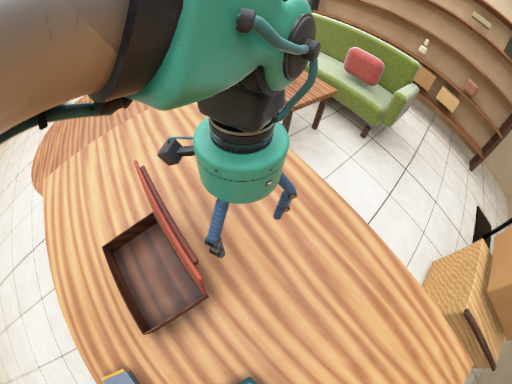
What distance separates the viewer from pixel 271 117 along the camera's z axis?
0.505 feet

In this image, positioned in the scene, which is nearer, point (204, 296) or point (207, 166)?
point (207, 166)

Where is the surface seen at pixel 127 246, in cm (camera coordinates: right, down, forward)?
(-31.4, 13.3, 40.4)

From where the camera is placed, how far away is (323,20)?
1.707m

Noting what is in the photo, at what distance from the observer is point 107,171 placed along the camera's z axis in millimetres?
514

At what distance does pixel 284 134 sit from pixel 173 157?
5.06 inches

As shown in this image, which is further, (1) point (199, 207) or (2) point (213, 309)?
(1) point (199, 207)

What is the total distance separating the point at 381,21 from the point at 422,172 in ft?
8.765

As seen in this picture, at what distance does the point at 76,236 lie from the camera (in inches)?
15.61

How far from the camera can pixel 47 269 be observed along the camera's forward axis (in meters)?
0.909

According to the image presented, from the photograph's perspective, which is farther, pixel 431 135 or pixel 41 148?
pixel 431 135

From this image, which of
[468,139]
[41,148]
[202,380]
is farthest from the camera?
[468,139]

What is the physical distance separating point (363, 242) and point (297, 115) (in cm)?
173.4

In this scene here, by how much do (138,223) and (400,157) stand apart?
7.641ft

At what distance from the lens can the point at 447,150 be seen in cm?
199.9

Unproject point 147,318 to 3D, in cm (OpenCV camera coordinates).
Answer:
(-23.5, 27.4, 32.5)

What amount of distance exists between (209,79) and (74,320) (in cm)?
62.3

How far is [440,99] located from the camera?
1.803 metres

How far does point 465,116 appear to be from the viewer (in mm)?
1720

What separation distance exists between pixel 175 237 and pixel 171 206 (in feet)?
0.894

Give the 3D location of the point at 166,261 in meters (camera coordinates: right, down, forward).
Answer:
(-0.201, 0.156, 0.398)

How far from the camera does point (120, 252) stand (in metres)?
0.393

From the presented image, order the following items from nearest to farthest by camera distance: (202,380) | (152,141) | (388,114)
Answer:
(202,380)
(152,141)
(388,114)
